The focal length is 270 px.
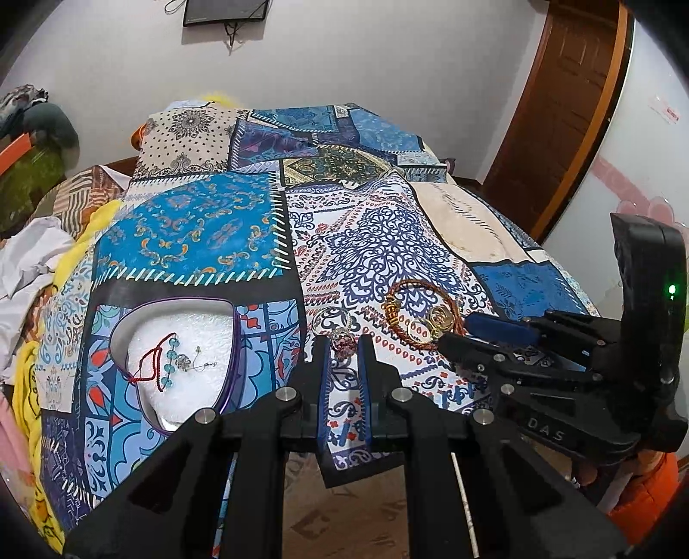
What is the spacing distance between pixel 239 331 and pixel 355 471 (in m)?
0.113

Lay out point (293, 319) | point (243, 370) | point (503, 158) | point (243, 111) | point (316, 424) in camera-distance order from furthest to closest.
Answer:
1. point (503, 158)
2. point (243, 111)
3. point (293, 319)
4. point (243, 370)
5. point (316, 424)

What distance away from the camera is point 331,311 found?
0.575ft

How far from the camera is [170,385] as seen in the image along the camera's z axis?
127mm

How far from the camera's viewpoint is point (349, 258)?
21.9cm

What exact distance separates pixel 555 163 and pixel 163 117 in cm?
205.6

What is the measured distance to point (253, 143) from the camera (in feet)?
1.759

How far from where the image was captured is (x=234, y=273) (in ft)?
0.756

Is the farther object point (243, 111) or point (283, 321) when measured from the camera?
point (243, 111)

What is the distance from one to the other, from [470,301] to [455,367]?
0.233 ft

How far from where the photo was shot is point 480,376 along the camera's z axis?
146mm

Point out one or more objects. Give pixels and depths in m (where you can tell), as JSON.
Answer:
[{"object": "ring", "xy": [342, 339]}, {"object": "heart-shaped box", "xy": [128, 318], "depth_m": 0.142}]

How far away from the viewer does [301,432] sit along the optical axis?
67mm

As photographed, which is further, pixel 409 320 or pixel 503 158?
pixel 503 158

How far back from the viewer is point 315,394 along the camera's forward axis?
0.081 m

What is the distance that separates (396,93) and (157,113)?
4.536 ft

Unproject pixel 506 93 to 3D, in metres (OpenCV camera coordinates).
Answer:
(1.262, -1.445, 1.403)

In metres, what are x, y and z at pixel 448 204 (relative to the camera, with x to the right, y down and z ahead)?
(0.157, -0.111, 0.371)
